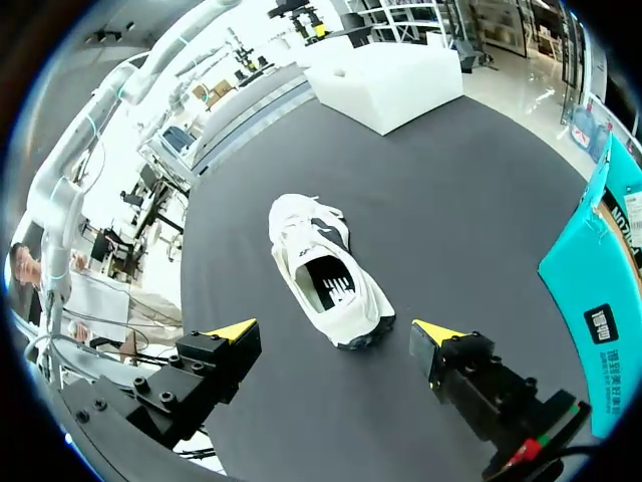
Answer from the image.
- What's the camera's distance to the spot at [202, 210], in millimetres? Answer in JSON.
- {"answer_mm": 619}
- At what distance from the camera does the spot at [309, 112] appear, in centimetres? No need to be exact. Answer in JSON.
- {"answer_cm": 62}
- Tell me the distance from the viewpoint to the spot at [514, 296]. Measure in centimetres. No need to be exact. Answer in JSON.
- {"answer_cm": 20}
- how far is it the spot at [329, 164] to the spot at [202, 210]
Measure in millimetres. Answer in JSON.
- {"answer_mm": 489}
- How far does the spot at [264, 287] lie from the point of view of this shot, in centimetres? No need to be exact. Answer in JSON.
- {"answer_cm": 36}
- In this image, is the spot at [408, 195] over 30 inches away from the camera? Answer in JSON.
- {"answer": false}
